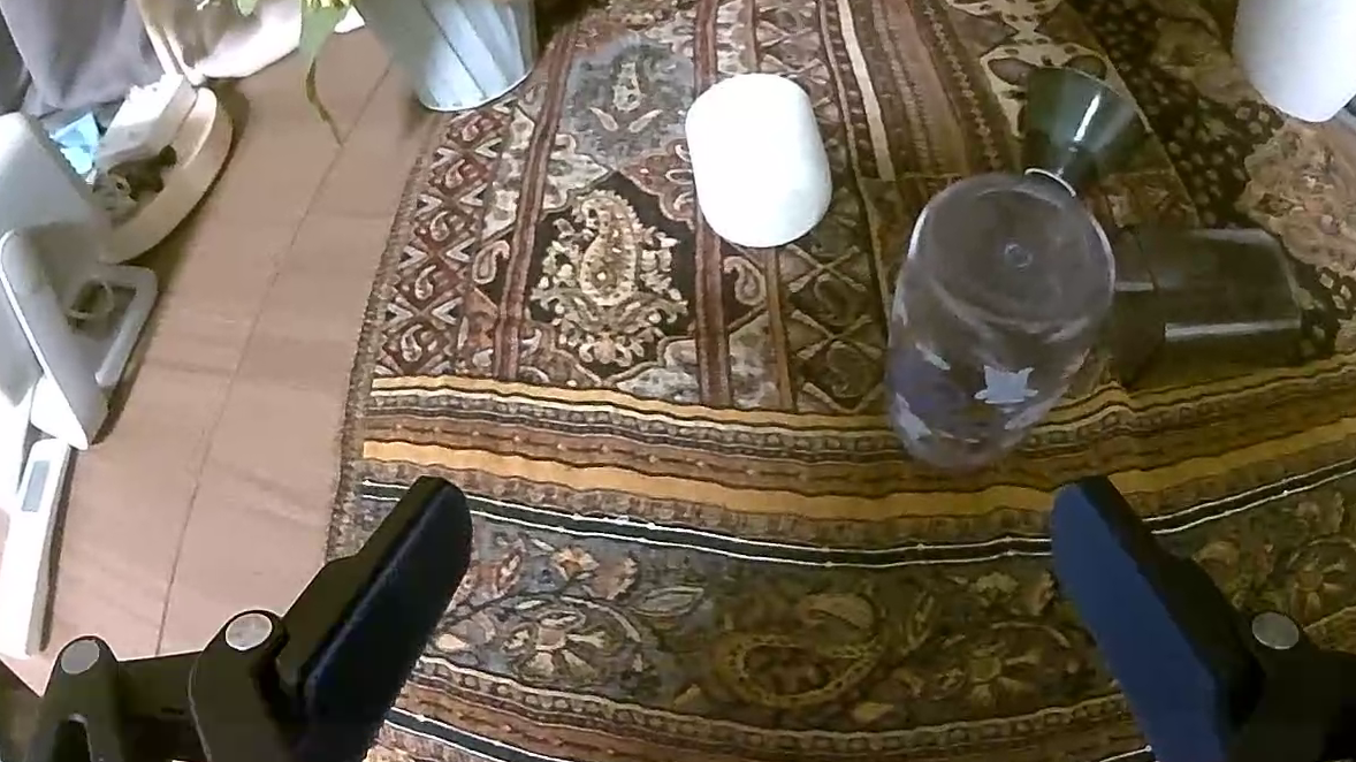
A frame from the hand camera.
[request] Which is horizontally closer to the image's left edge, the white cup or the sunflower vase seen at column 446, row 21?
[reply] the sunflower vase
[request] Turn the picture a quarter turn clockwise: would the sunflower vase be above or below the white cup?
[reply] above
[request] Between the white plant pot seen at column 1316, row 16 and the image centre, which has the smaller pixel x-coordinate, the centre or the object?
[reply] the centre
